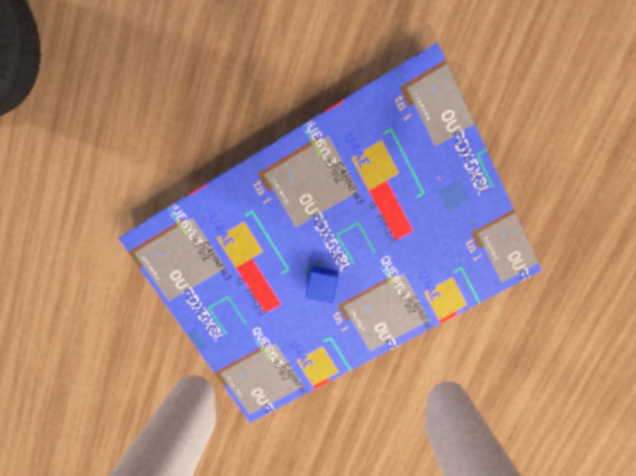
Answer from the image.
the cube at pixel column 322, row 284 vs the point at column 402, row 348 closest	the cube at pixel column 322, row 284
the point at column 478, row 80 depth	0.258 m
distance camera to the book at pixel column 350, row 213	0.249 m
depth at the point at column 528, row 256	0.249 m
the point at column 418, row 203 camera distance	0.247 m
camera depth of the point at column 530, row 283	0.276 m
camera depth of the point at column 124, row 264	0.283 m
